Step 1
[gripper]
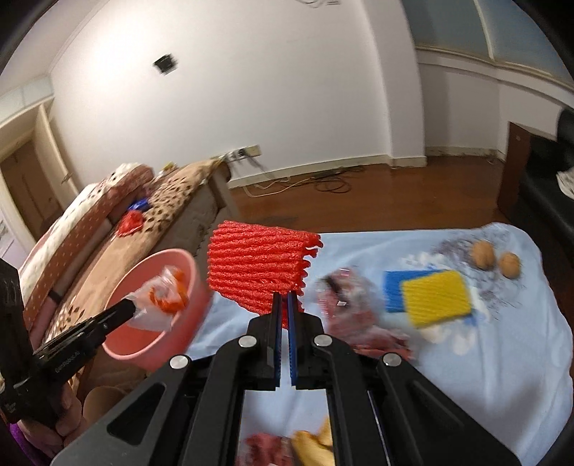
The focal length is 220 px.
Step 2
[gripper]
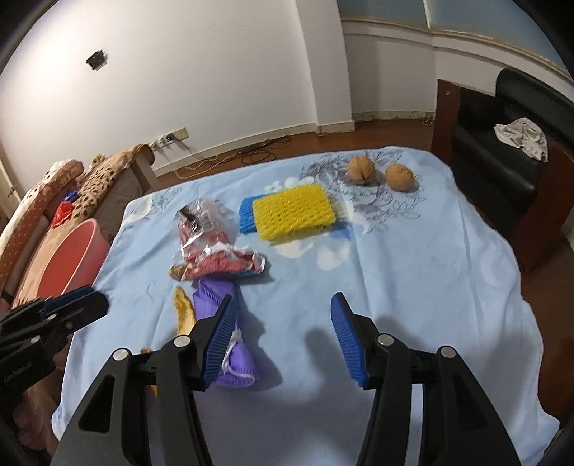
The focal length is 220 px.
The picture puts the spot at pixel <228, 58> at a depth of 109 centimetres.
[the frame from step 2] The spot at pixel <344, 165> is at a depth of 28 centimetres.
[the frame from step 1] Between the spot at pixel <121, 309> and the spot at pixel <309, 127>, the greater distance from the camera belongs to the spot at pixel <309, 127>.
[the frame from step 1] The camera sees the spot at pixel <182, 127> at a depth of 151 centimetres.
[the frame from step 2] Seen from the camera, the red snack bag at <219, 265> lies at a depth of 19 centimetres.
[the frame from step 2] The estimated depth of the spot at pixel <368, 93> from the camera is 146 centimetres.
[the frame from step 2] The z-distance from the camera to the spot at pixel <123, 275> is 24 centimetres.
